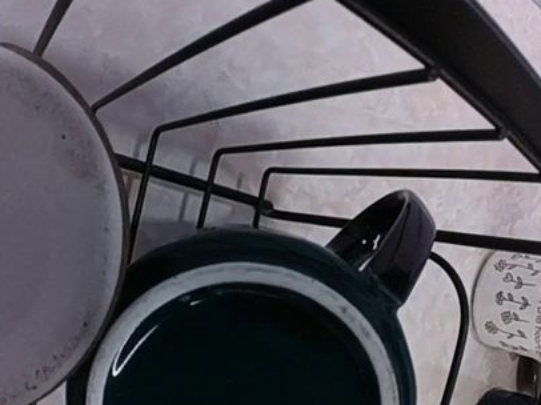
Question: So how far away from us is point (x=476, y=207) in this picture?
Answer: approximately 0.345 metres

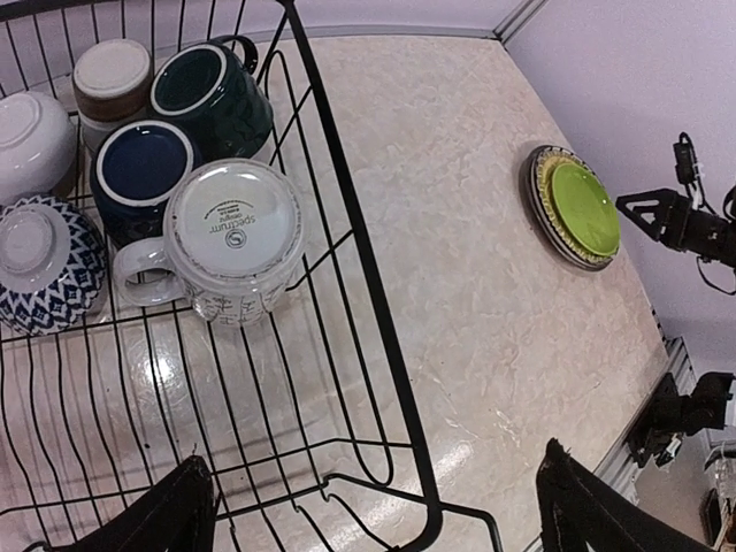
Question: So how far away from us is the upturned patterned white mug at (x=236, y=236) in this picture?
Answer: approximately 0.219 metres

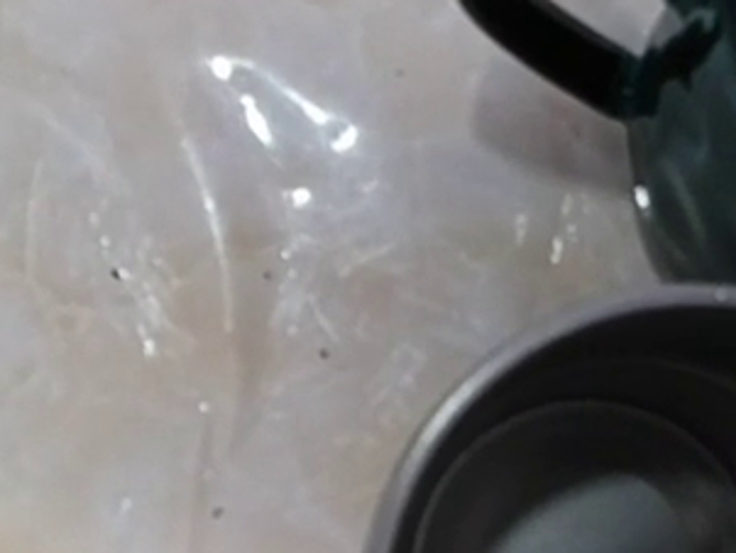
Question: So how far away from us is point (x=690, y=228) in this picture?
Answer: approximately 0.192 metres

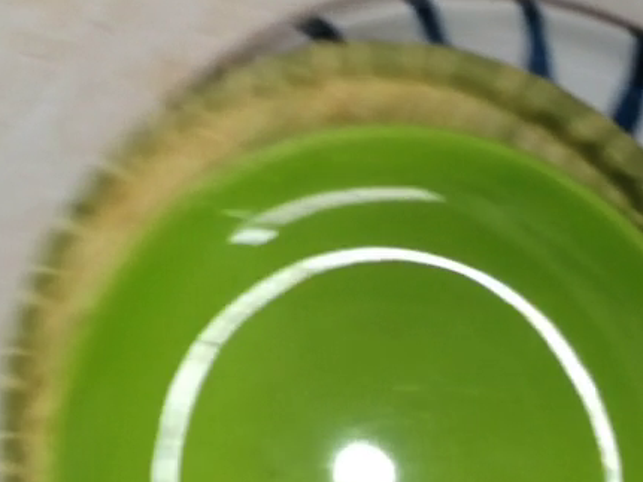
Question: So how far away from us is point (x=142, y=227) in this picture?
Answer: approximately 0.187 metres

